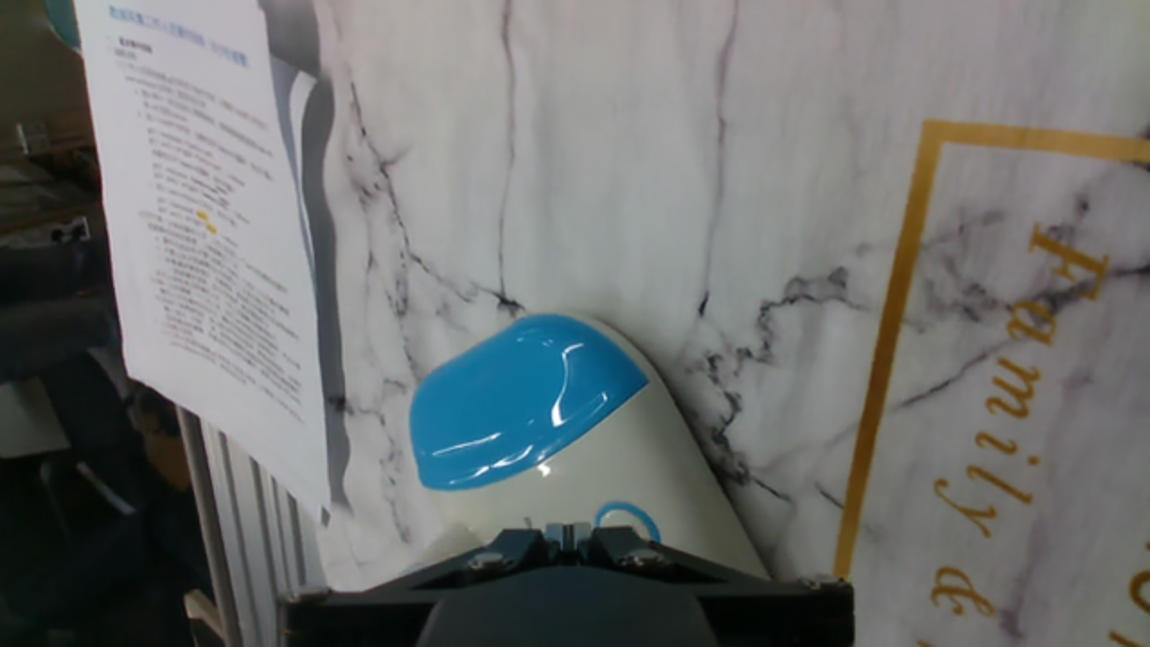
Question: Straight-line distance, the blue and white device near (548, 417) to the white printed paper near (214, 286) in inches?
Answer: approximately 12 in

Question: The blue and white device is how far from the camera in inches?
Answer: approximately 12 in

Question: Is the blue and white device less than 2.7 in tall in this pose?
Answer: yes

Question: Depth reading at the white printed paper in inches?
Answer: approximately 20 in

